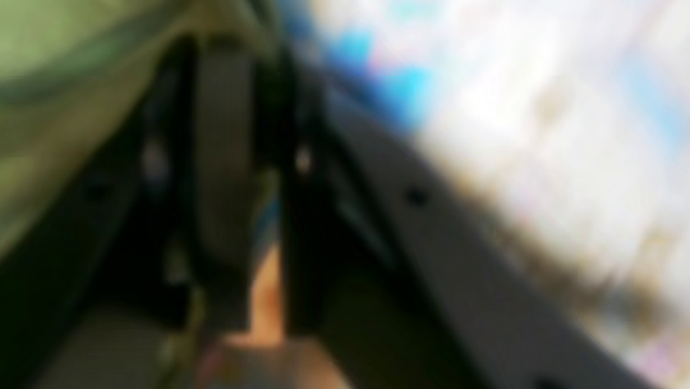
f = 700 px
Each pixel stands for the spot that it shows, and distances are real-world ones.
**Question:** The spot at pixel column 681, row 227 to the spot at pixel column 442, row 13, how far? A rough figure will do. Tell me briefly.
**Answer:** approx 0.06 m

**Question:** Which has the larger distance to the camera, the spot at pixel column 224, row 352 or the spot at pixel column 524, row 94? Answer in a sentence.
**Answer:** The spot at pixel column 224, row 352 is more distant.

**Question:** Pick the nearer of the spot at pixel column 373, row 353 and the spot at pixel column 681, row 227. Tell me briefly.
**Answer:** Should be the spot at pixel column 373, row 353.

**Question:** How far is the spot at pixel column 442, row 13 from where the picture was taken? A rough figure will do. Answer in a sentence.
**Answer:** The depth is 0.14 m.

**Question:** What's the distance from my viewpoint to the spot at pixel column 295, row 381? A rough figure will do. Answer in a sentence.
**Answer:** That's 0.16 m.

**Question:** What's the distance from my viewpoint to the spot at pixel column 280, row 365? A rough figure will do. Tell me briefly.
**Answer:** Depth: 0.16 m.

